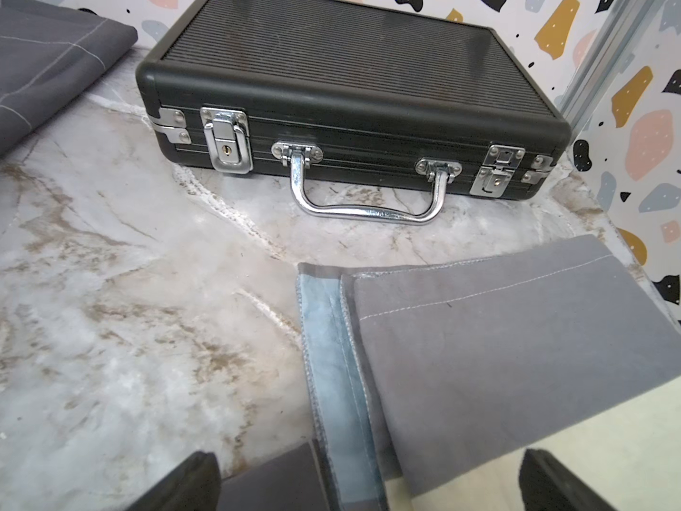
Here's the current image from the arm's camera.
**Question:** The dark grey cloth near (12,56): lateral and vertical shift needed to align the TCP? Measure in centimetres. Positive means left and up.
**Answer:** 28.8, 12.5

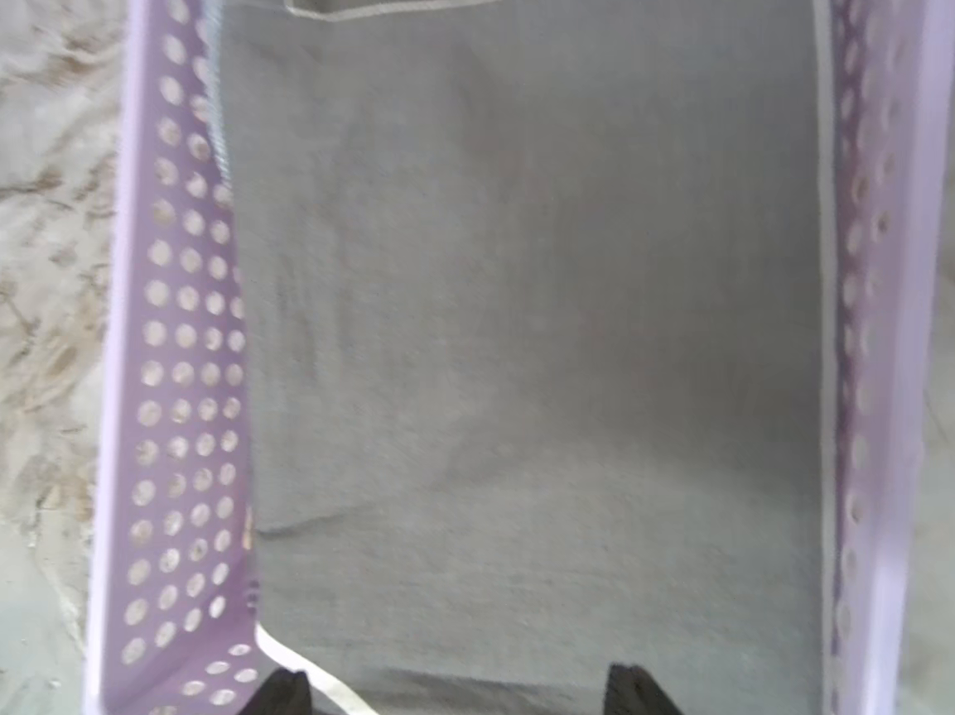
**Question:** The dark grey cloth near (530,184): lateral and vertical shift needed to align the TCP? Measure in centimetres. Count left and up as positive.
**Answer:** -2.1, 6.0

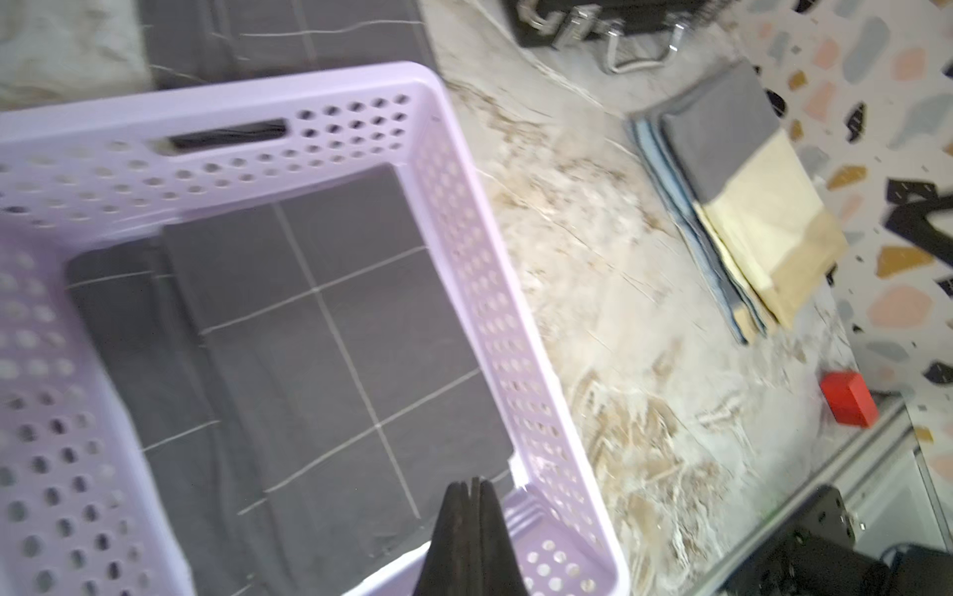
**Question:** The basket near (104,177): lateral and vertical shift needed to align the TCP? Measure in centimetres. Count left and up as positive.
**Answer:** 19.8, 6.4

